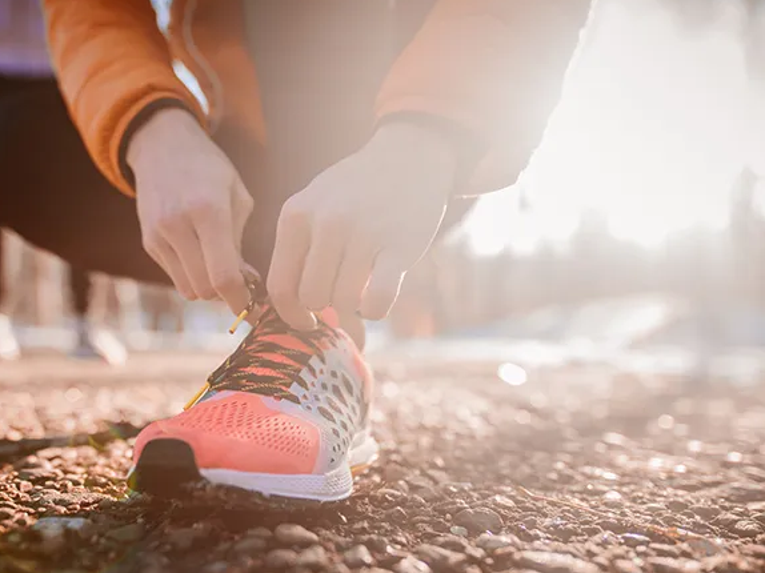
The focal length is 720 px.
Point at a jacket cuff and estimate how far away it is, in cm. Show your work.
Location: (139, 124)
Edges: (119, 171), (168, 97)
Size in pixels = √((168 − 119)² + (171 − 97)²) = 89 px
Actual size ≈ 6.0 cm
Distance from the camera = focal length × actual size ÷ size in pixels = 720 × 6.0 ÷ 89 = 48.5 cm
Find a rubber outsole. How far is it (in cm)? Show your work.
Location: (185, 472)
Edges: (132, 469), (367, 467)
Size in pixels = √((367 − 132)² + (469 − 467)²) = 235 px
Actual size ≈ 13.9 cm
Distance from the camera = focal length × actual size ÷ size in pixels = 720 × 13.9 ÷ 235 = 42.6 cm
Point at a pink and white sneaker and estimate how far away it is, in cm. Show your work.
Location: (269, 419)
Edges: (131, 475), (371, 379)
Size in pixels = √((371 − 131)² + (475 − 379)²) = 258 px
Actual size ≈ 16.3 cm
Distance from the camera = focal length × actual size ÷ size in pixels = 720 × 16.3 ÷ 258 = 45.5 cm
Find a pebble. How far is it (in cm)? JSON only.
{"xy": [563, 568], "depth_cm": 37.1}
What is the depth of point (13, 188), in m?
0.714
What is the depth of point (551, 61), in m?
0.467
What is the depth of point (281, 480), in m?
0.427
